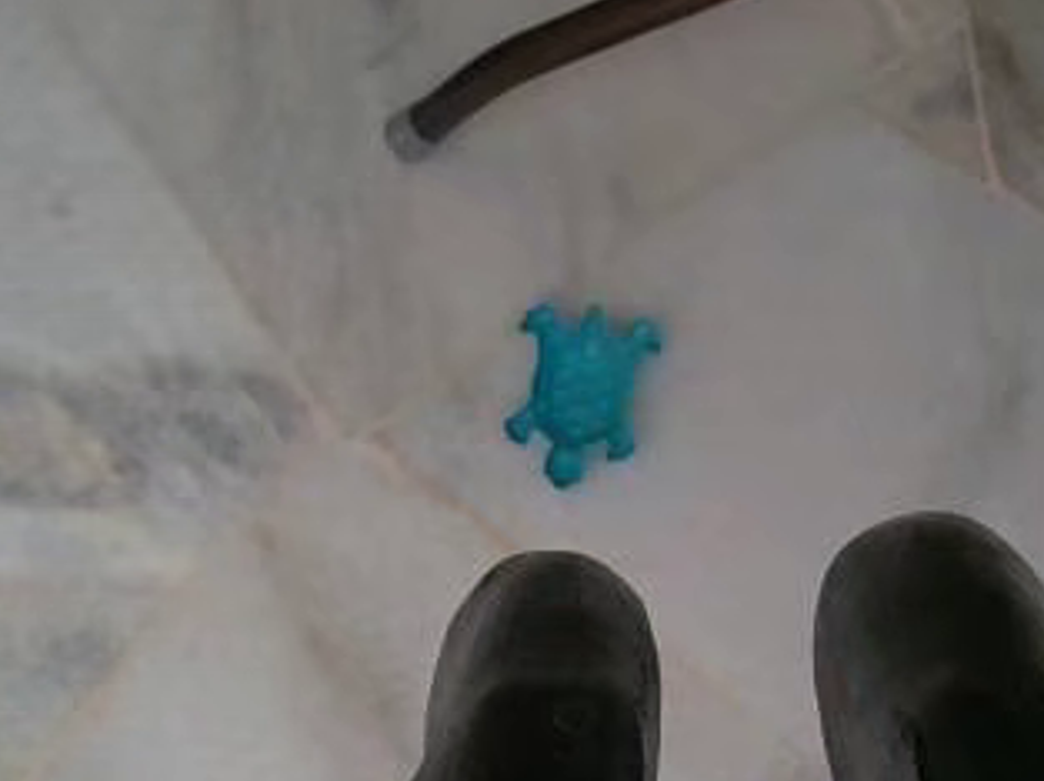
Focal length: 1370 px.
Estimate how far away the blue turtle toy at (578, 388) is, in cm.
70.0
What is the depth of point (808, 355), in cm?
66.6
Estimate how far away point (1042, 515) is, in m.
0.673
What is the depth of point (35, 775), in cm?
70.4
